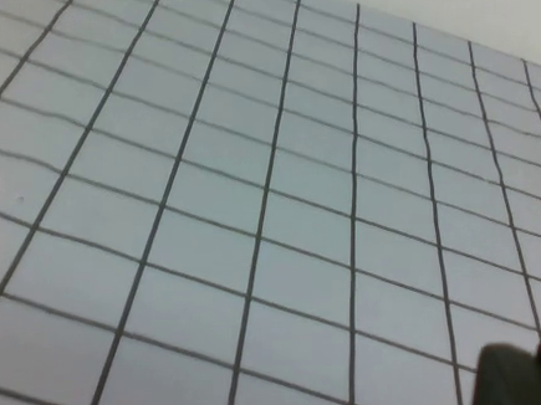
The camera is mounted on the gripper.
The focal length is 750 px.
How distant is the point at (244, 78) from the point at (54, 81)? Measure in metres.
0.116 metres.
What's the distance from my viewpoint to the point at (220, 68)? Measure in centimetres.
44.2 centimetres.
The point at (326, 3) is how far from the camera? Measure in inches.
22.1 inches.
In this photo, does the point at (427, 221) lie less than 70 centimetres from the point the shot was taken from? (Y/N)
Y.
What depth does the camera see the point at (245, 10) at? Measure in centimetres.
50.8 centimetres.
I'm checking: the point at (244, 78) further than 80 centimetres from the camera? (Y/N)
N.
